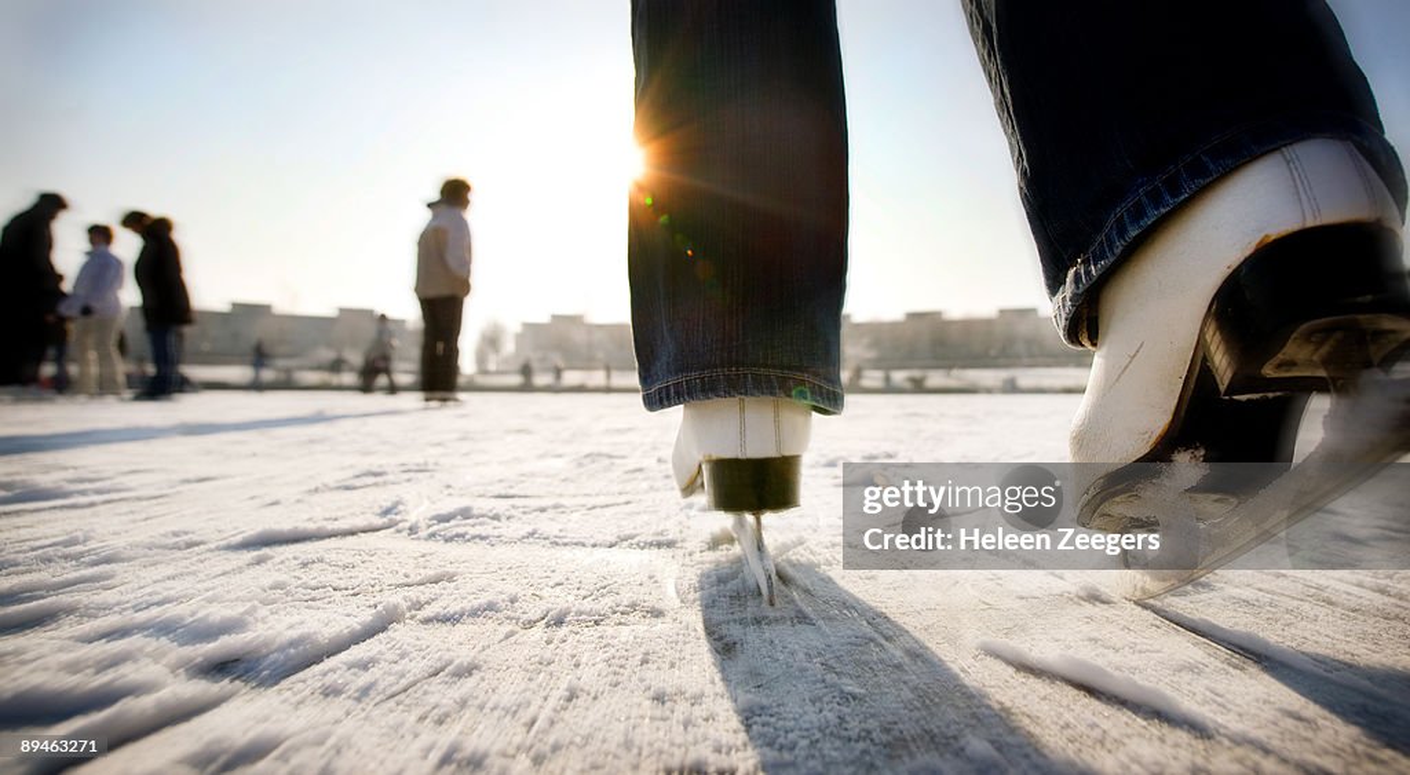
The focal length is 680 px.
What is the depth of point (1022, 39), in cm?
56.6
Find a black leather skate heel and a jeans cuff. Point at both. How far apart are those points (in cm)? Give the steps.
Black leather skate heel: at (753, 483), depth ≈ 58.7 cm
Jeans cuff: at (746, 386), depth ≈ 58.9 cm
Offset across the image ≈ 8.4 cm
Depth offset = 58.9 − 58.7 = 0.2 cm
Straight-line distance = √(offset across the image² + depth offset²) = √(8.4² + 0.2²) = 8.4 cm
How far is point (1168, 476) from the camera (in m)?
0.524
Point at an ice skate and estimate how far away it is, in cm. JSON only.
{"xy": [745, 467], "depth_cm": 58.9}
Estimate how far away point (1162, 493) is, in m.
0.524
